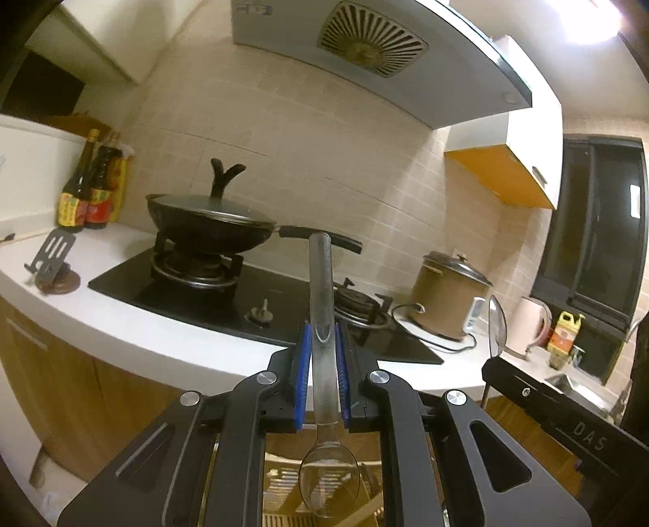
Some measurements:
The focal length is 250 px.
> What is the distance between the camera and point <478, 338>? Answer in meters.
0.856 m.
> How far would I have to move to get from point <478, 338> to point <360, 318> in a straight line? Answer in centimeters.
It comes to 62.6 cm.
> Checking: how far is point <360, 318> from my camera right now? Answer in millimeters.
It's 598 mm away.
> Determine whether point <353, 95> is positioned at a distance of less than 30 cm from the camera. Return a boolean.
false
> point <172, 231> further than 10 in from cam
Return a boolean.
true
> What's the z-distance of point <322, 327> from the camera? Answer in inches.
The camera is 4.5 in from point <322, 327>.
